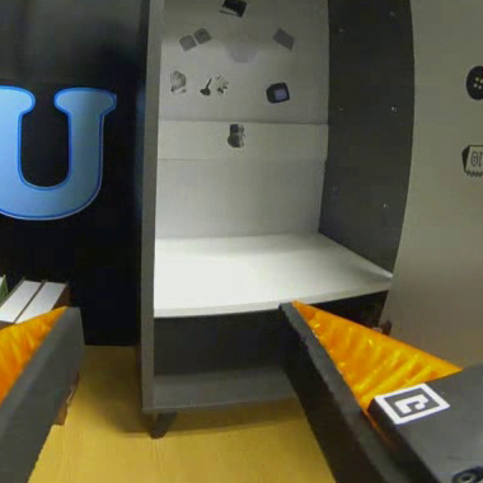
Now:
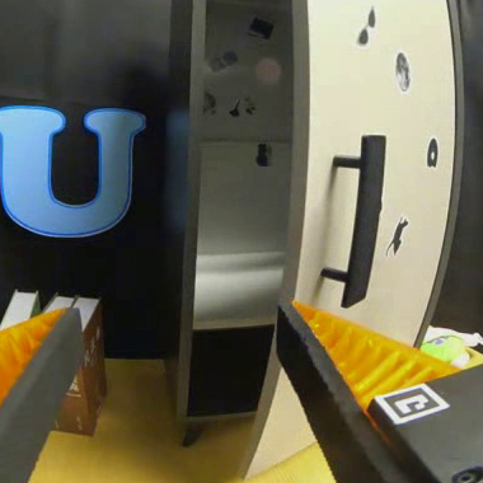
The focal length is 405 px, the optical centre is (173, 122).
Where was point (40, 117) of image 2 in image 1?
[9, 97]
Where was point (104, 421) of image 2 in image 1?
[74, 410]
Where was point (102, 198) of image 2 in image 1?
[72, 180]
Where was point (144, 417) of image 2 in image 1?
[111, 406]
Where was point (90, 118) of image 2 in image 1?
[60, 98]
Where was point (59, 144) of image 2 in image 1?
[28, 124]
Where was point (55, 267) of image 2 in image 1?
[22, 250]
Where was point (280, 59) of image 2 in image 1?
[253, 37]
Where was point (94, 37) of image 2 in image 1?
[65, 17]
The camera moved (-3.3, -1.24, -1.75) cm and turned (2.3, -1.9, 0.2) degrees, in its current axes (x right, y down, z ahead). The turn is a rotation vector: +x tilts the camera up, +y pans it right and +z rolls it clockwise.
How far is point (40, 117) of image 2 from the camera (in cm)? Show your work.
Same point in image 1: (9, 97)
Lens distortion: too large to triangulate
Depth ≈ 84.0 cm
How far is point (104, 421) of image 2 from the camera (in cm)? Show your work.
Same point in image 1: (74, 410)
Lens distortion: too large to triangulate
Depth ≈ 54.0 cm
